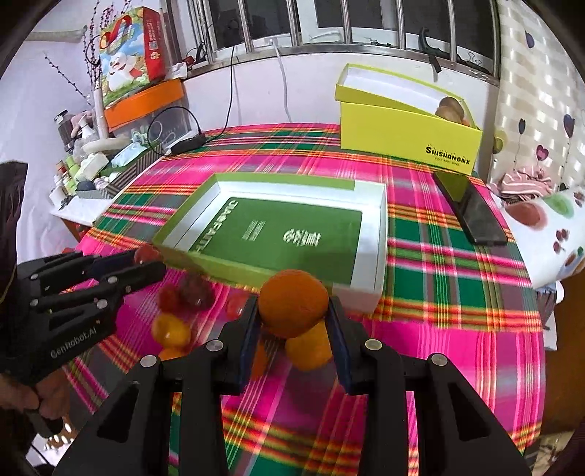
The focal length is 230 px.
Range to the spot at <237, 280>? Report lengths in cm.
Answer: 20.9 cm
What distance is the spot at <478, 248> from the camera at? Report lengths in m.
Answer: 0.207 m
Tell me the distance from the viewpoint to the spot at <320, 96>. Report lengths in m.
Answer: 0.515 m
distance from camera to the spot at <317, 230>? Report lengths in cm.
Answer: 25.4 cm
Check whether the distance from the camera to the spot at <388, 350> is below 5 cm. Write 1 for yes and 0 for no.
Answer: 0
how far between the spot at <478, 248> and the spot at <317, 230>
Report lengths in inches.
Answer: 8.2 in
